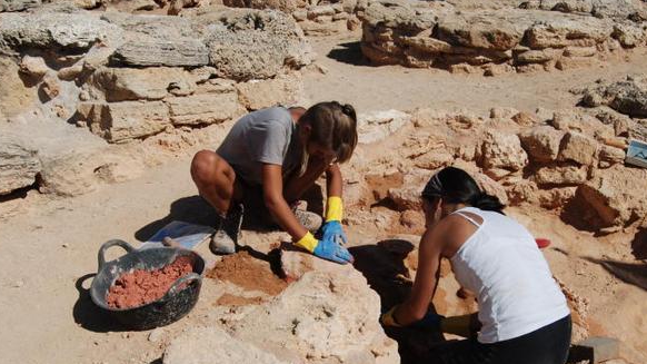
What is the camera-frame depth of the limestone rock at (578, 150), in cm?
525.8
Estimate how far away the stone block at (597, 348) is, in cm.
400.4
